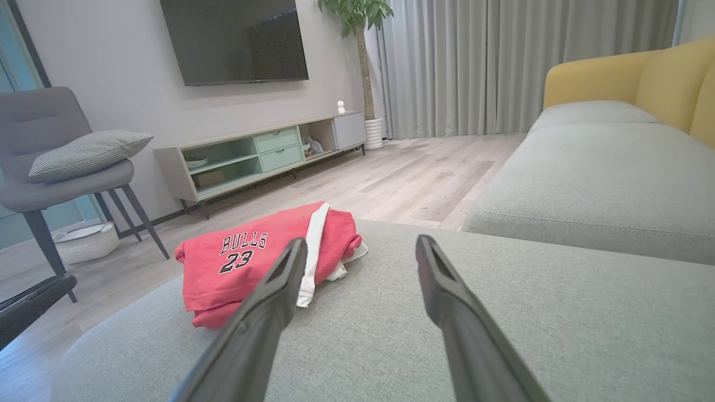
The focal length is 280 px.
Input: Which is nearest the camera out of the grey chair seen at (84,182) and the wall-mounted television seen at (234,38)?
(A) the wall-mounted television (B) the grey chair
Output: B
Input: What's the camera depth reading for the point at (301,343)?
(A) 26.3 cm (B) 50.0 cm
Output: A
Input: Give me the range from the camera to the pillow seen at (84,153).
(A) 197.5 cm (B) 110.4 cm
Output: B
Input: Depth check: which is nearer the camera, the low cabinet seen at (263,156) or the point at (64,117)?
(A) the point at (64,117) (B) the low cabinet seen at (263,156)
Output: A
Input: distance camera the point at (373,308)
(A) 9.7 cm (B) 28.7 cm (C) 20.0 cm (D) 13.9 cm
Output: B
